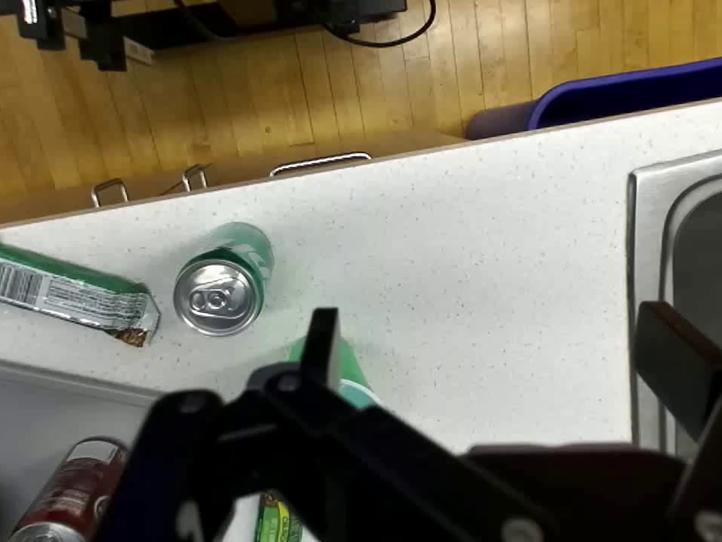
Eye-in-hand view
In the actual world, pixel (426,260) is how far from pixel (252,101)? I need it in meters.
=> Around 0.90 m.
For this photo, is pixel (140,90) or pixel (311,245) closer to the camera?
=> Pixel (311,245).
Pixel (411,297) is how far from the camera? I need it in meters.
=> Around 0.48 m.
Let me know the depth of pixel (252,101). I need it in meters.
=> Around 1.23 m.
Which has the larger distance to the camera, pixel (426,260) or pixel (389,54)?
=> Pixel (389,54).
